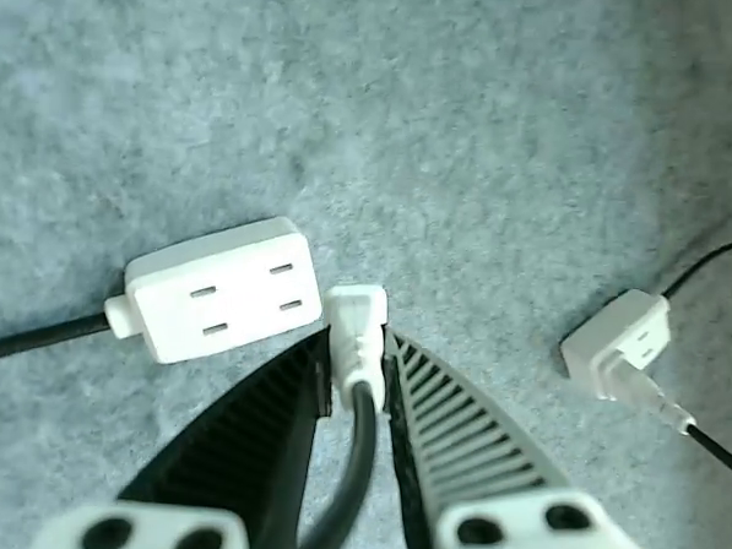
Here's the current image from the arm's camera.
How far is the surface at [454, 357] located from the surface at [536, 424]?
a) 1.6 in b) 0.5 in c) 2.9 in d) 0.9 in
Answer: c
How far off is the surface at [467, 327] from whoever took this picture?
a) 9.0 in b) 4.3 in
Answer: a
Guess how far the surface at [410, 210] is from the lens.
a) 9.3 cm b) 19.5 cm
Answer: b
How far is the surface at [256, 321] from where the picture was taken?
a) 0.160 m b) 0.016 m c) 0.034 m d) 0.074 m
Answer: a
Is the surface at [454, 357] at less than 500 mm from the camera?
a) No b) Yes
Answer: b
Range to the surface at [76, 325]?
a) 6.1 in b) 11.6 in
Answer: a
